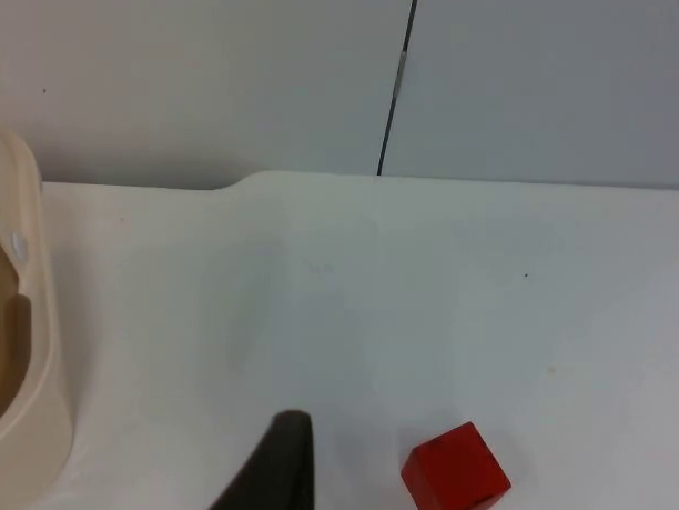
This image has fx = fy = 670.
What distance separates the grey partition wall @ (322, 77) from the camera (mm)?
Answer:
579 millimetres
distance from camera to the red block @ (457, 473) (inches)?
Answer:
17.6 inches
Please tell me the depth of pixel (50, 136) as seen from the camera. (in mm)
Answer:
624 millimetres
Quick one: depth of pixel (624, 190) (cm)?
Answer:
69.9 centimetres
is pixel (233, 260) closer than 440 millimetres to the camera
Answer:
No
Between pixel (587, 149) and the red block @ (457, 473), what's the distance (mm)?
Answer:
362 millimetres
